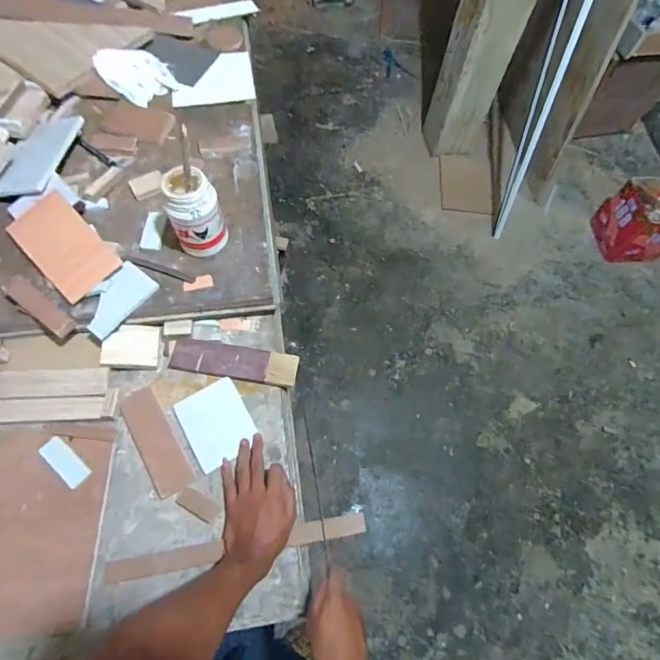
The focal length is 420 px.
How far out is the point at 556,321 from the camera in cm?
167.2

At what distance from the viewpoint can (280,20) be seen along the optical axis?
236.6cm

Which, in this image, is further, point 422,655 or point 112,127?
point 422,655

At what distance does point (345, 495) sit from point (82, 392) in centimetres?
94.6

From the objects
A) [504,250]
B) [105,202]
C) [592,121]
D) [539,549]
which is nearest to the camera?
[105,202]

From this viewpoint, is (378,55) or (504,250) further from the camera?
(378,55)

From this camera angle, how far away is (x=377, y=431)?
1444mm

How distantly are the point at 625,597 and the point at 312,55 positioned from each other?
2.69 metres

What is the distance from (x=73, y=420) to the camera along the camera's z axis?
0.61 m

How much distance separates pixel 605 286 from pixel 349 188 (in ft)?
3.79

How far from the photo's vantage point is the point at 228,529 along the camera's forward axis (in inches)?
21.90

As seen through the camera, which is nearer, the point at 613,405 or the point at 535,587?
the point at 535,587

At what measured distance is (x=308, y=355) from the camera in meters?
1.54

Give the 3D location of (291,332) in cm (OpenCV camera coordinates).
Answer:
(-14.3, 0.9, 156.2)

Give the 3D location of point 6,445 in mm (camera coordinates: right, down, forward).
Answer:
(-454, 162, 584)

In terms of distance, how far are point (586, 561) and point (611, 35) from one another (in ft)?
5.26

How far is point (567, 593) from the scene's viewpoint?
1.26 m

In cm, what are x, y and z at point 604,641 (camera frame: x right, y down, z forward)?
(78.5, 89.1, 119.0)

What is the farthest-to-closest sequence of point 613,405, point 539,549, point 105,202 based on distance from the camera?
point 613,405, point 539,549, point 105,202

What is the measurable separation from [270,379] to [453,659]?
1.10 metres

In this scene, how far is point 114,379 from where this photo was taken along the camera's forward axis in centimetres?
63.5

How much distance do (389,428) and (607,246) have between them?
1210mm

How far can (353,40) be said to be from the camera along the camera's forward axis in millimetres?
2300
